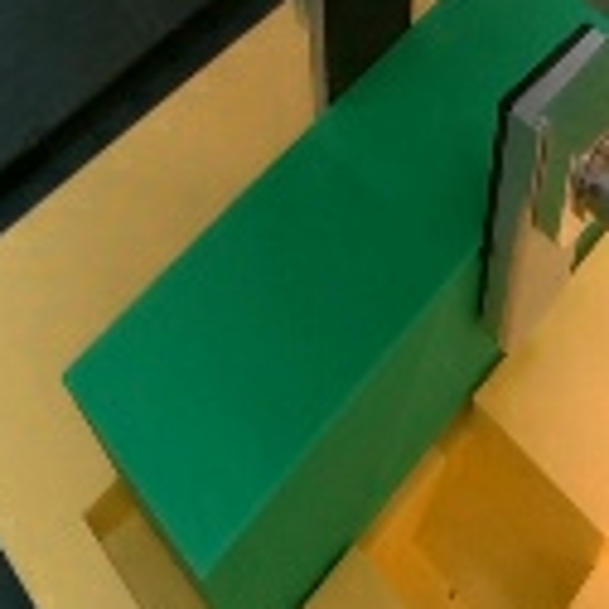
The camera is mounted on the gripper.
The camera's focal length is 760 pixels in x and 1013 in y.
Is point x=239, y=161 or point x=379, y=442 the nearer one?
Point x=379, y=442 sits closer.
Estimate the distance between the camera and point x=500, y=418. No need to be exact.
That's 15 cm.
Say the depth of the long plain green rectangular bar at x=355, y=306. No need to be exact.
It's roughly 12 cm from the lens.
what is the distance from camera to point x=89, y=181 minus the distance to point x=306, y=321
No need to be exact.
It's 7 cm deeper.
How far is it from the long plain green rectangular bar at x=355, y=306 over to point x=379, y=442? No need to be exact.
Roughly 2 cm in a straight line.
